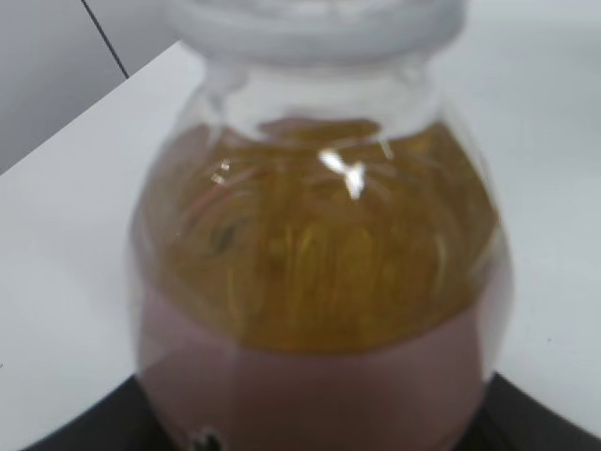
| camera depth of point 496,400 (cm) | 7.9 |
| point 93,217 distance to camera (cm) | 33.7 |
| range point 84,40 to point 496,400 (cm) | 54.8 |
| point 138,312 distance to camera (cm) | 27.2 |
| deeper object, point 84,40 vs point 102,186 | point 84,40 |
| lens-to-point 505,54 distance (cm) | 35.3 |
